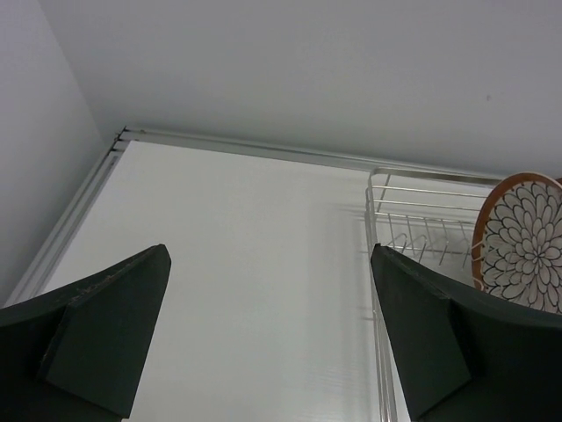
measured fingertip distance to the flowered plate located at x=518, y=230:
42.1 cm
